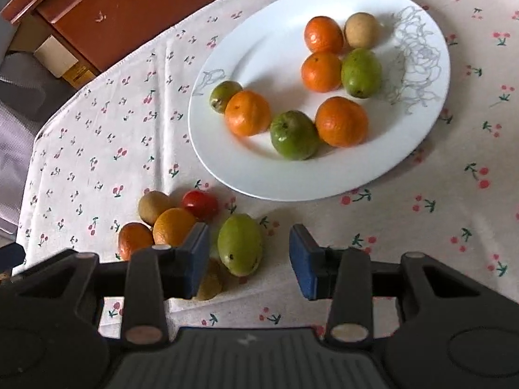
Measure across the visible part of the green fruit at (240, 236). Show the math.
True span ≈ 3.7 cm
Edge pixels: (240, 213), (240, 276)
Span in the image = 276 - 213 = 63 px
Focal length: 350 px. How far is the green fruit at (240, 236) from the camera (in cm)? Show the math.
Depth = focal length · true span / span in the image = 350 · 3.7 / 63 = 20.6 cm
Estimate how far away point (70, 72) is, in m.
0.57
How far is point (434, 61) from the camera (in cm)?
20.2
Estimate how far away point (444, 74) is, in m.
0.19
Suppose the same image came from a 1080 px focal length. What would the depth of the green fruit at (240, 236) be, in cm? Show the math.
Depth = focal length · true span / span in the image = 1080 · 3.7 / 63 = 63.4 cm
